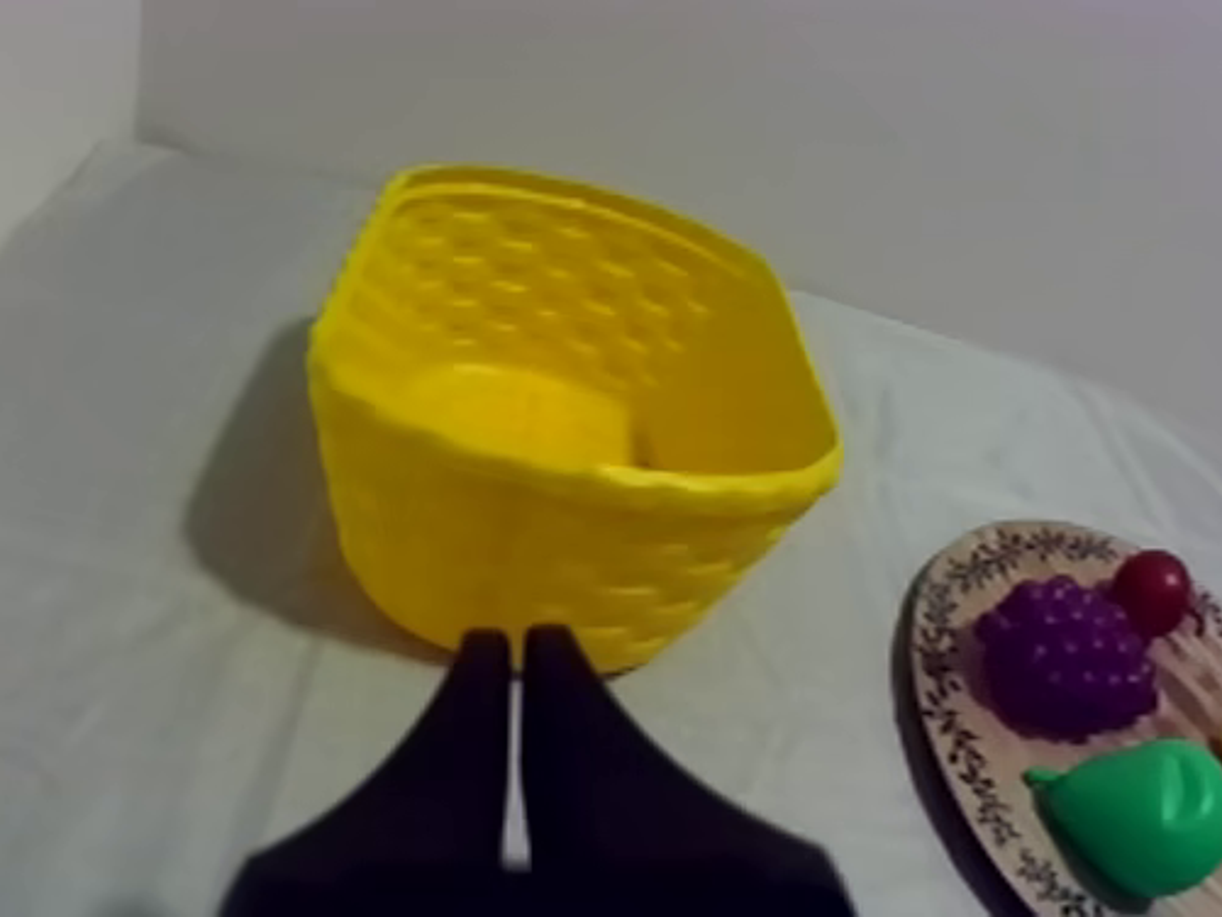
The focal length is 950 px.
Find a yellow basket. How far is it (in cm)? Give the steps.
Position in the image: (479, 525)
Edges: (308, 384), (839, 463)
Apparent span = sqrt((839 - 308)^2 + (463 - 384)^2) = 537 px
Real span ≈ 18.1 cm
Depth = focal length * real span / apparent span = 950 * 18.1 / 537 = 32.0 cm
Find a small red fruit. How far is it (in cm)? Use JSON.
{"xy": [1154, 591], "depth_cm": 42.4}
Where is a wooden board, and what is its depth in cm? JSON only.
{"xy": [940, 710], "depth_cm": 36.9}
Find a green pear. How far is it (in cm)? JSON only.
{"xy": [1145, 813], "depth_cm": 29.0}
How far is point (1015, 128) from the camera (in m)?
0.598
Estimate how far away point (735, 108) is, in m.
0.626
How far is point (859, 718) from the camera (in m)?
0.374
